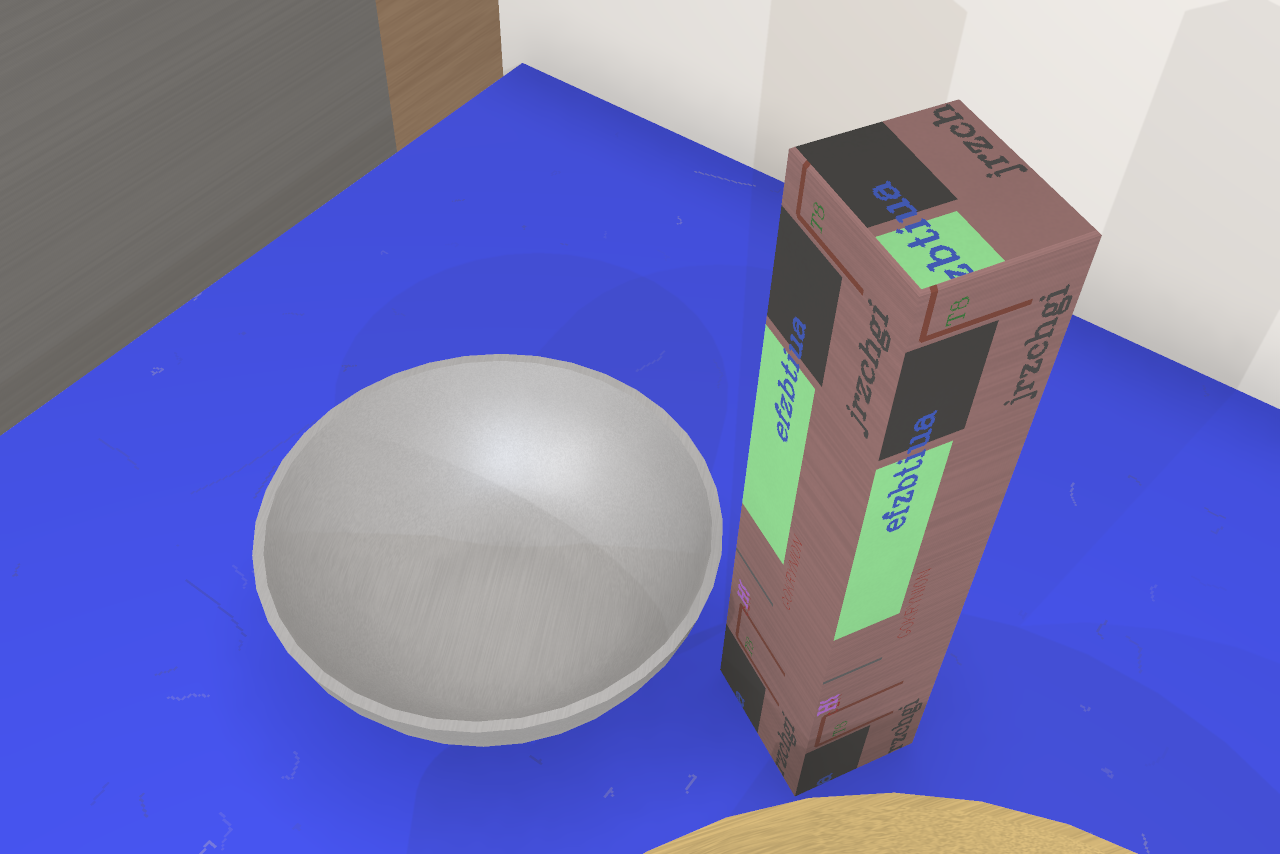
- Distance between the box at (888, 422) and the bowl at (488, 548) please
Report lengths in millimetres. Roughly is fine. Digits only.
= 196
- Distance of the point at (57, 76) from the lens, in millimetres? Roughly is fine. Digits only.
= 533
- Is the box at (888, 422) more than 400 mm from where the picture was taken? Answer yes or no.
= no
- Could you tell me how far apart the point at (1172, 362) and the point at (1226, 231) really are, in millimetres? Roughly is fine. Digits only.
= 60
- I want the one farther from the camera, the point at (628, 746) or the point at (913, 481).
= point at (628, 746)
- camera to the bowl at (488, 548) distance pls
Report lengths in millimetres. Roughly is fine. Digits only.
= 416
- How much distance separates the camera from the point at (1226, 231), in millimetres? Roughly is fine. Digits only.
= 438
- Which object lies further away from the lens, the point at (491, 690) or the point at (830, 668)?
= point at (491, 690)
